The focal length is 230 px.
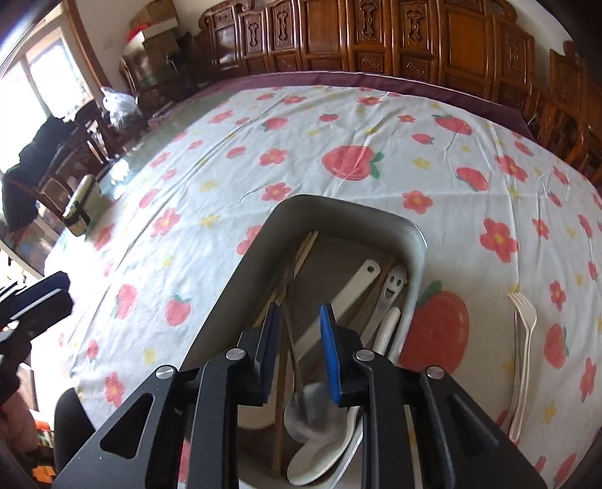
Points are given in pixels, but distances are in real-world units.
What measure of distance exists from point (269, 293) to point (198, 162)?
300 millimetres

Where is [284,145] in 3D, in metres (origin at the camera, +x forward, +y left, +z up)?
(0.333, 0.024, 0.168)

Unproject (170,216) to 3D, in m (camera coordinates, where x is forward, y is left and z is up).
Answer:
(0.298, 0.189, 0.054)

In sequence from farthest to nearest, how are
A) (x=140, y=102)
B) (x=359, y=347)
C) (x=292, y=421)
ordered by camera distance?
(x=140, y=102) → (x=292, y=421) → (x=359, y=347)

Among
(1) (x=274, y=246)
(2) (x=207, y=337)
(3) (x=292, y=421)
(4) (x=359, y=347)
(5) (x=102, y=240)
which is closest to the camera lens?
(4) (x=359, y=347)

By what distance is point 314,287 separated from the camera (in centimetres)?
20.0

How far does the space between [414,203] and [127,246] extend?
1.320ft

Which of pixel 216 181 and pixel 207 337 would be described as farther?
pixel 216 181

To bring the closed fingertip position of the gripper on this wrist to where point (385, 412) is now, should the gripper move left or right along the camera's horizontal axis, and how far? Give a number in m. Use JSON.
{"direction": "right", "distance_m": 0.023}

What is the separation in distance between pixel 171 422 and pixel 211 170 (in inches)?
14.11

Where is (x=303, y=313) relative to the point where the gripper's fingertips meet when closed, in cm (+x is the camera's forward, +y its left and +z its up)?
(6.1, -0.2, -1.3)

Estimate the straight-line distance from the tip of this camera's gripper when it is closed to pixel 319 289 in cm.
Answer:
7.1

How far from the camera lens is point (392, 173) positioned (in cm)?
25.9

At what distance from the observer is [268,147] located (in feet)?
1.114

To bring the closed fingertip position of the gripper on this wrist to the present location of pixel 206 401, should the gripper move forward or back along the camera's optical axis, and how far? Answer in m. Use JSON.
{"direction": "back", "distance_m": 0.076}

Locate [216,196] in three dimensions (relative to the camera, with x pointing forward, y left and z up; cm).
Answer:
(29.6, 11.4, 7.8)

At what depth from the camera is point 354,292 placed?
0.183 m

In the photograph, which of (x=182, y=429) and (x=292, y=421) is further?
(x=292, y=421)

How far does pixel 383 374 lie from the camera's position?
6.6cm

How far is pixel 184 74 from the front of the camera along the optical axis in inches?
44.15

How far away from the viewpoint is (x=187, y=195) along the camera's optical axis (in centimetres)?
31.5

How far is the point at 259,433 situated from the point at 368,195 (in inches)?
9.98

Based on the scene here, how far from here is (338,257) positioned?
0.688 ft

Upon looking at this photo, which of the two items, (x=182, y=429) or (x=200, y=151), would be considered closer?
(x=182, y=429)

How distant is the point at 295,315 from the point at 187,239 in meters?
0.171

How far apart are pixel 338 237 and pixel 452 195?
0.154 metres

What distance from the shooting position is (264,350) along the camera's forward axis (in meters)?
0.084
